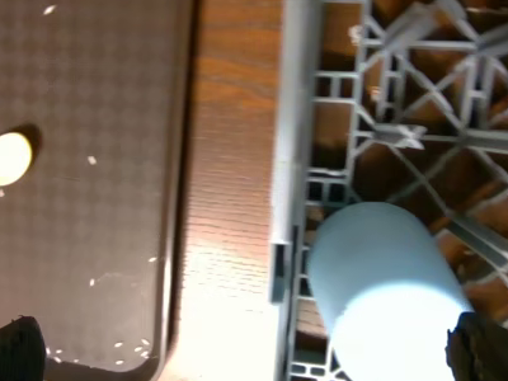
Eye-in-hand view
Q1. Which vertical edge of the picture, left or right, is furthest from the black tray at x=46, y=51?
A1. Right

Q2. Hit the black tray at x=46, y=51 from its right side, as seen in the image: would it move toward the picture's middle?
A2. No

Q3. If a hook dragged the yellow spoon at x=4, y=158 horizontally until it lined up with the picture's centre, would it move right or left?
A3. Right

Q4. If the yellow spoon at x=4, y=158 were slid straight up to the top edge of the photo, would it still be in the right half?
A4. No

